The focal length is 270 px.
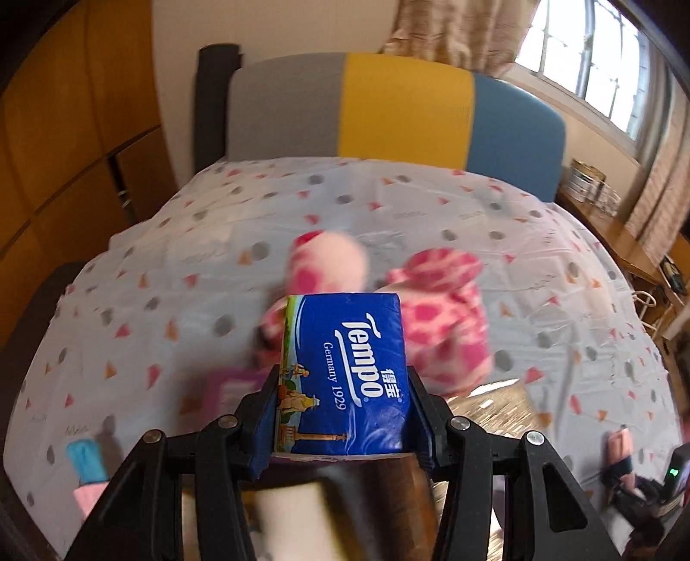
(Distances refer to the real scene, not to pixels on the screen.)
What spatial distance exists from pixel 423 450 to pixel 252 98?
3.040ft

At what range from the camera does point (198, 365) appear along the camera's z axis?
27.7 centimetres

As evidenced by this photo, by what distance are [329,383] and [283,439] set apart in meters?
0.027

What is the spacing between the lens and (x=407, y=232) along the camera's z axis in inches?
18.24

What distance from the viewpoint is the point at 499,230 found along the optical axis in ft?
1.554

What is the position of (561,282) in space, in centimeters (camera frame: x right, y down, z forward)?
(40.8, -3.5, 36.9)

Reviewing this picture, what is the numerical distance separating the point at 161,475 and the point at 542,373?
0.412 metres

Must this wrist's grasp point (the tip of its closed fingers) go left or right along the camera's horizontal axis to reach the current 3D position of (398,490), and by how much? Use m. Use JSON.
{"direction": "right", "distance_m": 0.041}

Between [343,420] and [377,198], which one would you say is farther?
[377,198]

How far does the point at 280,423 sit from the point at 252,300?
0.919ft

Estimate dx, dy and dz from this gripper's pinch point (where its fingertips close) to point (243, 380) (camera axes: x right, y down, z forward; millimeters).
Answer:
(-68, 19, 37)

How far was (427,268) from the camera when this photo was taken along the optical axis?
22.0cm

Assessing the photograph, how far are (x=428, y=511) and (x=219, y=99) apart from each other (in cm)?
109.9

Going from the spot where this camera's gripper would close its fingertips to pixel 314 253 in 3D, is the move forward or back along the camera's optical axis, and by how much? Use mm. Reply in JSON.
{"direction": "forward", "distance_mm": 85}

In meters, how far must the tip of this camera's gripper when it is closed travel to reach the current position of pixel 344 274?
0.106

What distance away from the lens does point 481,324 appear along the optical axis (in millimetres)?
238

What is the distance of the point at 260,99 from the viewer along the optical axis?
24.27 inches

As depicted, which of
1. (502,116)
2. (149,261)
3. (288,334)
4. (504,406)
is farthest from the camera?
(502,116)

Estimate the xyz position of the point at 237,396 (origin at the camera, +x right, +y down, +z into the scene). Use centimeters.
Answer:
(-7.0, 6.3, 16.0)

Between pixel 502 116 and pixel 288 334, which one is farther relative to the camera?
pixel 502 116

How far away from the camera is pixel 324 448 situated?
0.082 m

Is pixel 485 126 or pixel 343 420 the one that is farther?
pixel 485 126

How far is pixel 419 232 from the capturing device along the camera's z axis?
0.469m

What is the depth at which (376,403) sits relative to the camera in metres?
0.091

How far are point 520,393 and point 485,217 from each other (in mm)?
458

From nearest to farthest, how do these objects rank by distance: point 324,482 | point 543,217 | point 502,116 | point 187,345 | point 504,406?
1. point 504,406
2. point 324,482
3. point 187,345
4. point 543,217
5. point 502,116

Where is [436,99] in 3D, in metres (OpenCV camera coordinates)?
(0.268, -0.580, 0.560)
